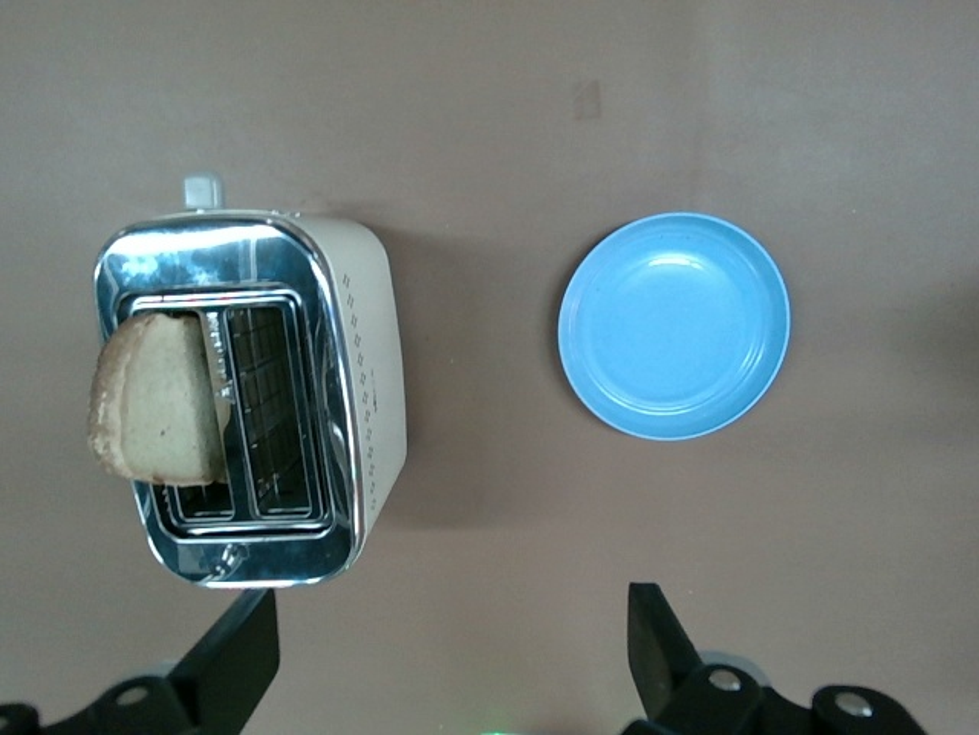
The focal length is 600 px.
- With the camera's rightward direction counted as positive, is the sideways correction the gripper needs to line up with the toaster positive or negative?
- negative
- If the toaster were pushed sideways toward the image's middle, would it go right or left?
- right
